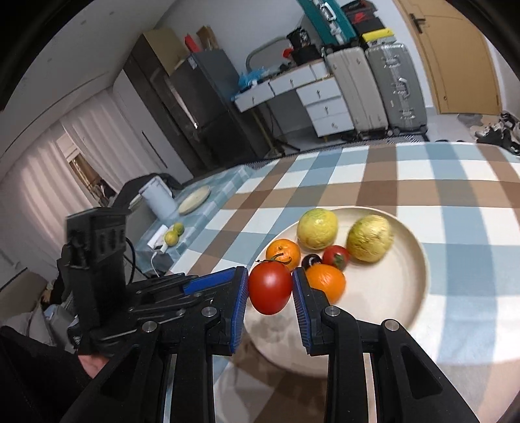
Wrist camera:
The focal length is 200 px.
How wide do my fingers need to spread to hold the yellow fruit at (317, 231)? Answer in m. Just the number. 0.047
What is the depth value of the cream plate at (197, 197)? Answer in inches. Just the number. 36.1
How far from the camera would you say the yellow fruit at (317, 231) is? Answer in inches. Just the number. 8.7
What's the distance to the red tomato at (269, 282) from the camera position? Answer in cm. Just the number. 11.2
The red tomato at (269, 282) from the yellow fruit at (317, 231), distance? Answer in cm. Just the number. 12.4
